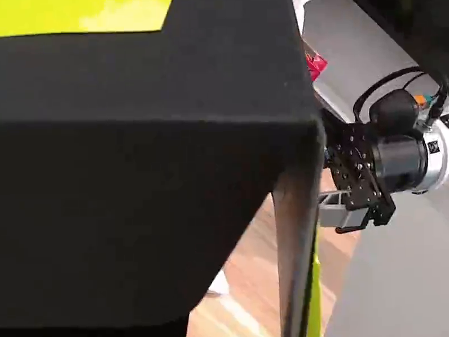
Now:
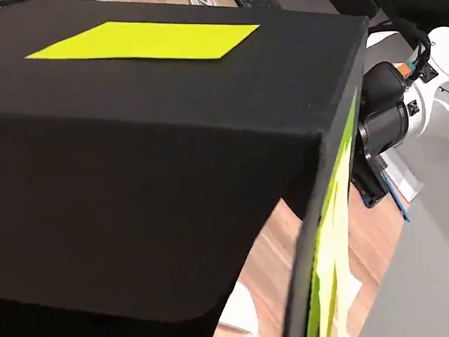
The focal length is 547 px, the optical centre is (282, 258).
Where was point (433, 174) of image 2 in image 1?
hidden
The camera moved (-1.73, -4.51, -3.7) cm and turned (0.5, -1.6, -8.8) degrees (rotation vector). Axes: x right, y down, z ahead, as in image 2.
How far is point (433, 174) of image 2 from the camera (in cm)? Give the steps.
In image 1: hidden, so can't triangulate
Depth by eye ≈ 141.2 cm
